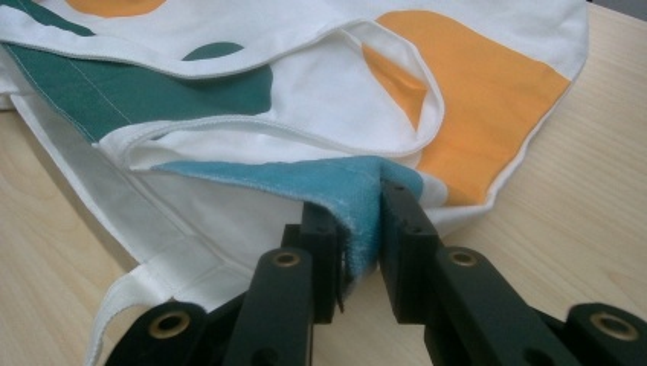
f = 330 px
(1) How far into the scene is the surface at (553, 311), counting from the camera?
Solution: 17.1 centimetres.
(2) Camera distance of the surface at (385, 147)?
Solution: 21.5 centimetres.
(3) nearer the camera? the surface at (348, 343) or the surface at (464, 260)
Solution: The surface at (464, 260).
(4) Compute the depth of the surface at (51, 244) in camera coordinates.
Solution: 18.0 centimetres.
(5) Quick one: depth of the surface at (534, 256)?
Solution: 18.9 centimetres.
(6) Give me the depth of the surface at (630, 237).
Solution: 19.9 centimetres.
